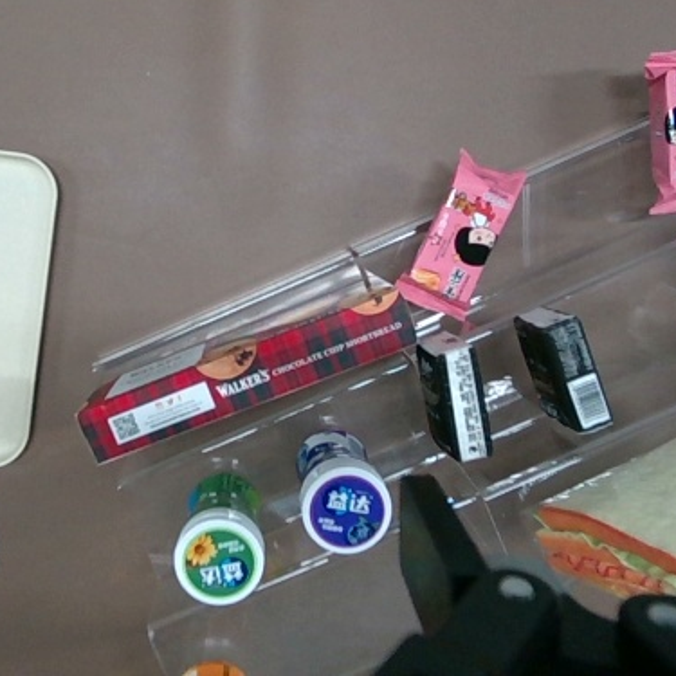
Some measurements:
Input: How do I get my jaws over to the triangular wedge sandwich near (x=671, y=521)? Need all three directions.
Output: 0.232 meters to the right; 0.119 meters down; 0.194 meters forward.
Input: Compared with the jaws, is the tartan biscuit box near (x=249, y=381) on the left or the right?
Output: Right.
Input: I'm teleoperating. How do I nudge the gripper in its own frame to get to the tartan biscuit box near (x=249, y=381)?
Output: 0.011 meters to the right; 0.081 meters down; 0.313 meters forward.
